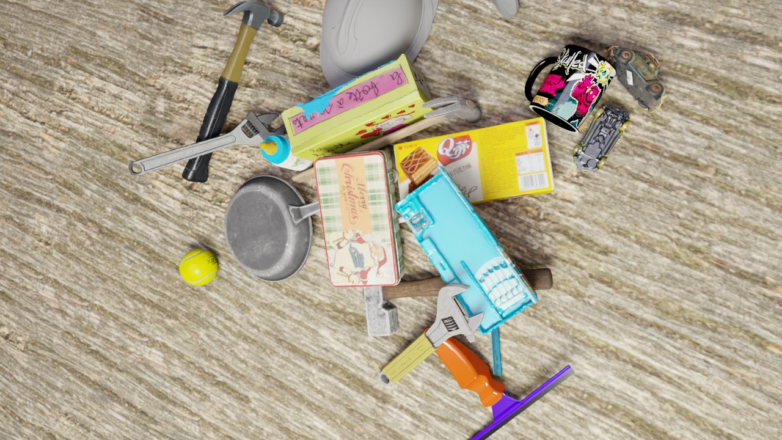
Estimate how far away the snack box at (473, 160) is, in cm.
86.1
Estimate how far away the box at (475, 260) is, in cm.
76.5
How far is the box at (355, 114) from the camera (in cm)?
88.6
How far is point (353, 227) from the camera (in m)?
0.828
